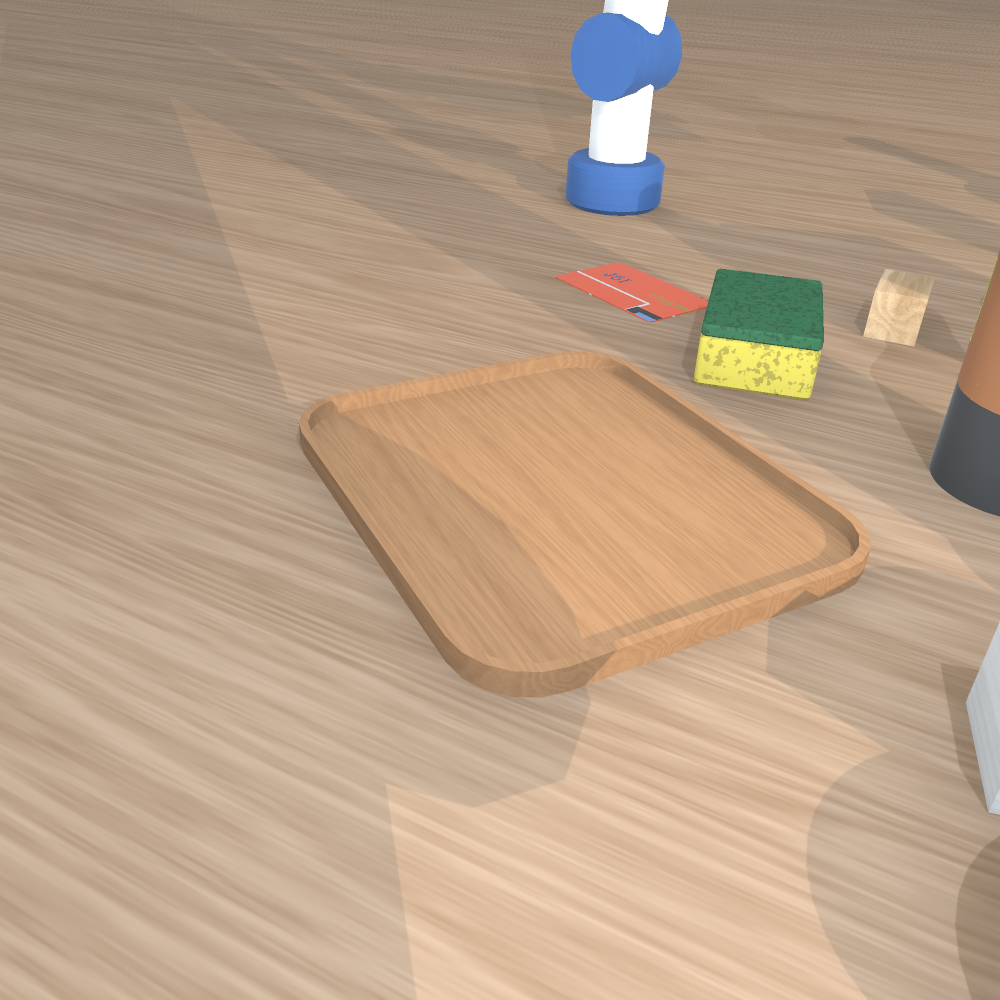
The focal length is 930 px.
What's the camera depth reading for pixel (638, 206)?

Around 0.694 m.

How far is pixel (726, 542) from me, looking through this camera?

That's 0.338 m.

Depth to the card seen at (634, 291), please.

The depth is 0.560 m.

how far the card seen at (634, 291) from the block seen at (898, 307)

The distance is about 0.147 m.

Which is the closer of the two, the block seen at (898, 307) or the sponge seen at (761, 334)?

The sponge is in front.

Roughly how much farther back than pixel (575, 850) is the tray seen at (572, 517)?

It's 0.119 m farther away.

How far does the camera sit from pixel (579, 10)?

About 2.013 m from the camera.

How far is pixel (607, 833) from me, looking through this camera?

Pixel (607, 833) sits about 0.234 m away.

